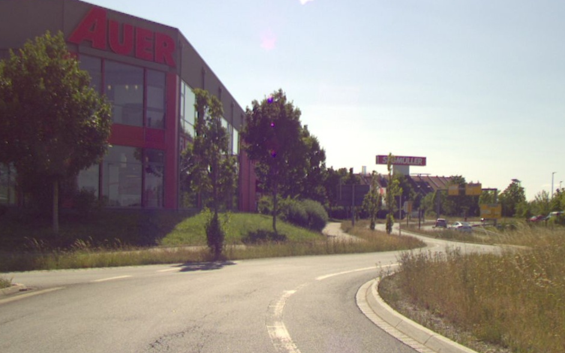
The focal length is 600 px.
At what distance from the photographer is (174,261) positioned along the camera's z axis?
19638 millimetres

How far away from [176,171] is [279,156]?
717 cm

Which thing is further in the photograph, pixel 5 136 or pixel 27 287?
pixel 5 136

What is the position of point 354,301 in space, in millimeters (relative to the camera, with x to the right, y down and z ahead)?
(1181, 2026, 9882)

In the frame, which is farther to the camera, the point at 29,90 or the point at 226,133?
the point at 29,90

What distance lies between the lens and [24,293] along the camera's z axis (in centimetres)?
1179

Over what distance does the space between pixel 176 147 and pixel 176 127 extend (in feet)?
3.93

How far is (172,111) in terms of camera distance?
35805 millimetres

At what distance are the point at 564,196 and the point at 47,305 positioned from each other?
227 ft

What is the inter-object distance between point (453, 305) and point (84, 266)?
12896 mm

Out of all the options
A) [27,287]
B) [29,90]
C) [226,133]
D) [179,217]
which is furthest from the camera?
[179,217]

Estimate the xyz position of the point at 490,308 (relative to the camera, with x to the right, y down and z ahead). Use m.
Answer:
(2.61, 1.61, 7.50)

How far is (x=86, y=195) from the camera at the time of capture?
27.8 meters

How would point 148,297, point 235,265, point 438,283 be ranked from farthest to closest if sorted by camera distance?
point 235,265 > point 148,297 > point 438,283

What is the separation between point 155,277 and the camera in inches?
585

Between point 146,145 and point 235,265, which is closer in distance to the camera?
point 235,265

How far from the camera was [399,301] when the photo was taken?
9.33m

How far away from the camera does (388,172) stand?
43.9m

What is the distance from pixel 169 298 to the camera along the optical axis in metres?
10.8

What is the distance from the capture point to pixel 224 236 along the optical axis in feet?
71.6

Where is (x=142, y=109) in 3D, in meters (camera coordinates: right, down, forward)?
(-8.51, -3.92, 36.32)

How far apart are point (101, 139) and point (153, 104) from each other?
12270mm

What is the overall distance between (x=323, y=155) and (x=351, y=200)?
35.8 feet
